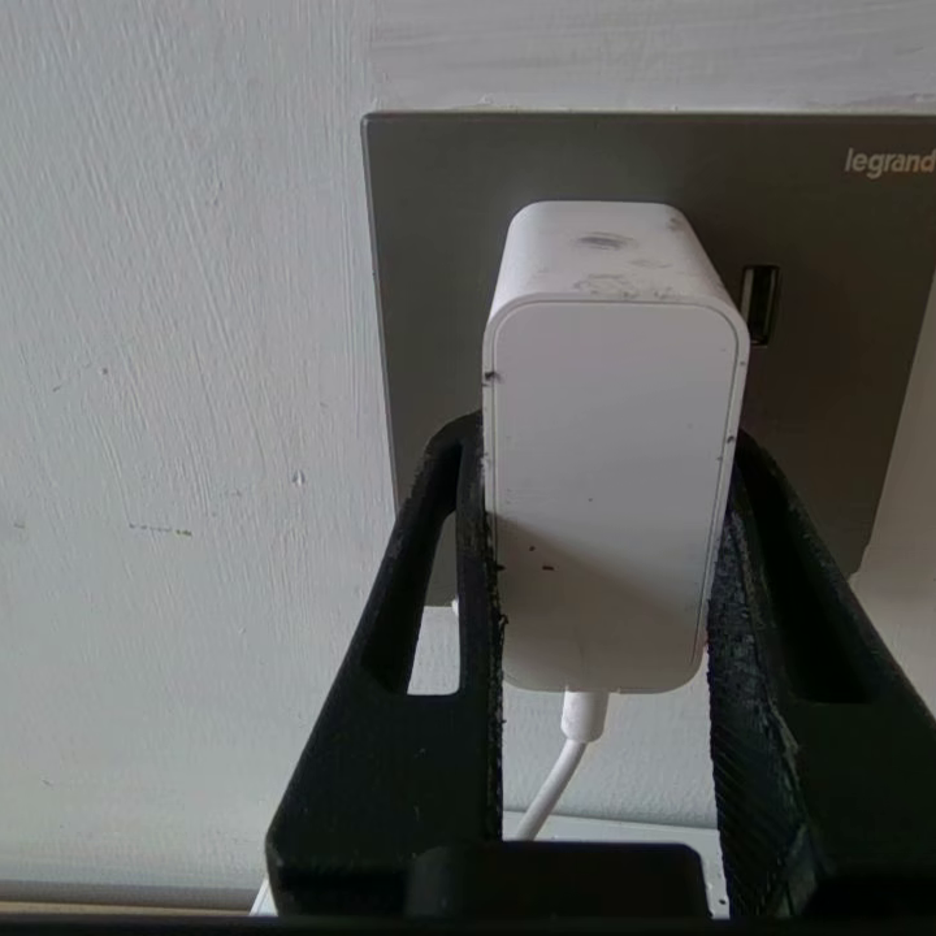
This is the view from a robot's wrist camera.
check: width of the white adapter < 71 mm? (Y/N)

Y

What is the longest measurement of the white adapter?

70 mm

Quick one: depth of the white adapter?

101 mm

